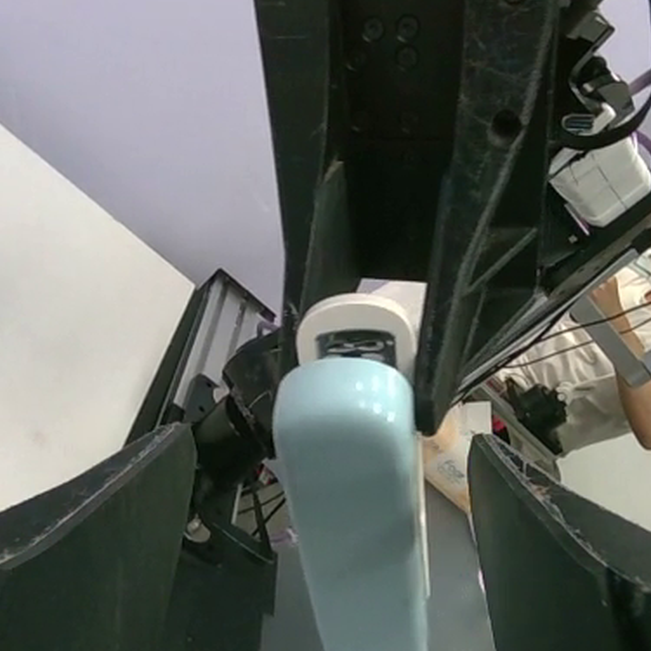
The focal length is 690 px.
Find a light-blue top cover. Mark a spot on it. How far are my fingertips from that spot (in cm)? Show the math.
Where the fingertips would meet: at (327, 445), depth ≈ 14.9 cm
Light-blue top cover: at (351, 533), depth ≈ 15.0 cm
Ahead = object depth − fingertip depth = 15.0 − 14.9 = 0.1 cm
Right of the fingertips ≈ 0.5 cm
Down from the fingertips ≈ 1.9 cm
Distance = √(ahead² + right² + down²) = √(0.1² + 0.5² + 1.9²) = 2.0 cm
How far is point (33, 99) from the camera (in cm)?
70.4
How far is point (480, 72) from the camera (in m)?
0.175
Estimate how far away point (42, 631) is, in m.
0.080
